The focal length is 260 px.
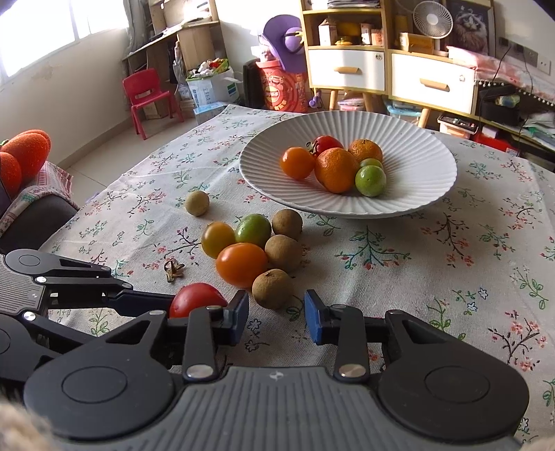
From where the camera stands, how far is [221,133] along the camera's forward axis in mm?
412

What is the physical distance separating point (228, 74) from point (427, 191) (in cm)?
160.7

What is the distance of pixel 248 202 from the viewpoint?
0.26m

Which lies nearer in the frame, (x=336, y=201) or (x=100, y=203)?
(x=336, y=201)

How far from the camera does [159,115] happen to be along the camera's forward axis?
1.91 meters

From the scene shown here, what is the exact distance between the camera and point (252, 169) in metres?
0.23

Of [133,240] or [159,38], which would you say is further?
[159,38]

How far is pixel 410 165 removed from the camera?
228mm

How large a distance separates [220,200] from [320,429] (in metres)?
0.25

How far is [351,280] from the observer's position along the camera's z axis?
169mm

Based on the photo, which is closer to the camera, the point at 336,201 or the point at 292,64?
the point at 336,201

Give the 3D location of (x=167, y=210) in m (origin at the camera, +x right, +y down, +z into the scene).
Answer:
(-0.120, -0.027, 0.269)

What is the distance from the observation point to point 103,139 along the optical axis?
1.84m

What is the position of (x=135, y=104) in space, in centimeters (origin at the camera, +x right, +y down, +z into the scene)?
(-106.4, -99.6, 156.8)

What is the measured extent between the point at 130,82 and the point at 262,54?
106.6 centimetres

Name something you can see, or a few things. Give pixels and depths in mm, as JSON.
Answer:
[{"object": "brown longan", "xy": [271, 288], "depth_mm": 155}]

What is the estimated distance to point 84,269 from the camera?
139mm

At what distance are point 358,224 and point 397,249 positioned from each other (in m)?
0.04
